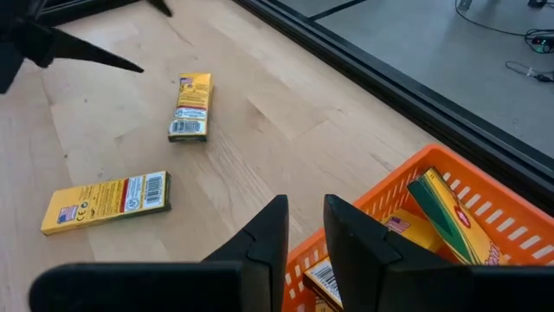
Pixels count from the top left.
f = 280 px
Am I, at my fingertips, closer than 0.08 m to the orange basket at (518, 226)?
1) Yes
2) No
2) No
